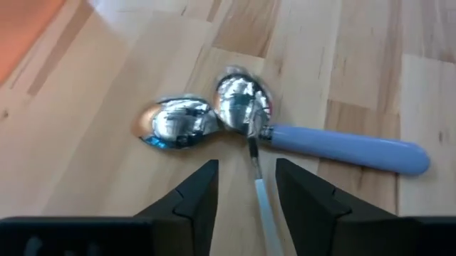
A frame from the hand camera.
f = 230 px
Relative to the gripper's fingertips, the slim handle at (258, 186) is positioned 5 mm to the right, 15 mm down and 9 mm forward.
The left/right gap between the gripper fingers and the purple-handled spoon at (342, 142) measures 51 mm to the right.
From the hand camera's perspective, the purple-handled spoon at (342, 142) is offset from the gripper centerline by 7 mm up.
